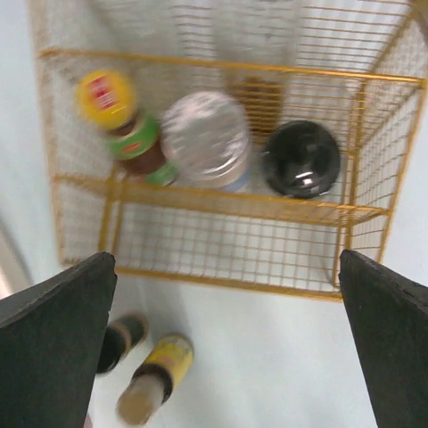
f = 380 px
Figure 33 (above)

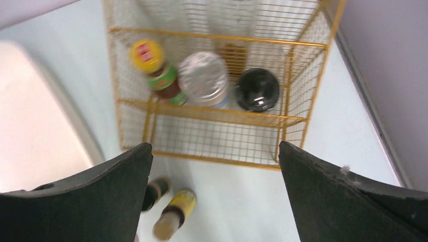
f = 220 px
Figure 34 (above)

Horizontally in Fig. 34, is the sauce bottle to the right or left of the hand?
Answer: Left
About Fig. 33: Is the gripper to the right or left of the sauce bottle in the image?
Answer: Right
